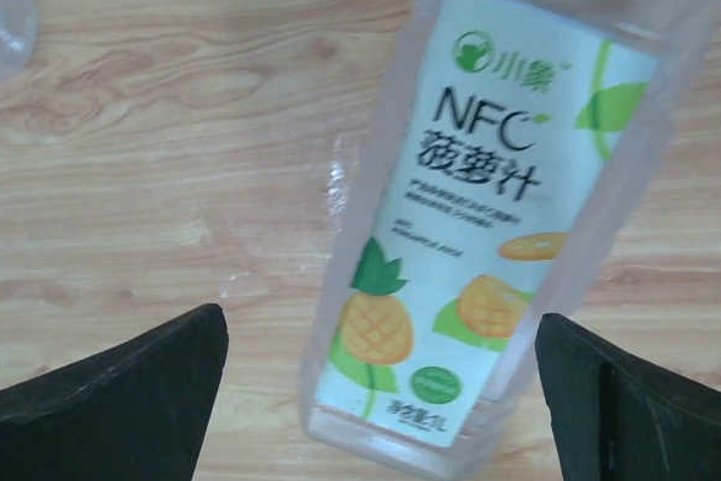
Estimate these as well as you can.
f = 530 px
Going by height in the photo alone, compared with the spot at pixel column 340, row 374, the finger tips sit higher.
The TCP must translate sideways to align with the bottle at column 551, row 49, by 1.6 inches right.
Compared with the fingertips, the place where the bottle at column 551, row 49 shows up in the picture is higher.
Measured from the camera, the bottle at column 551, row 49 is 4.9 inches away.
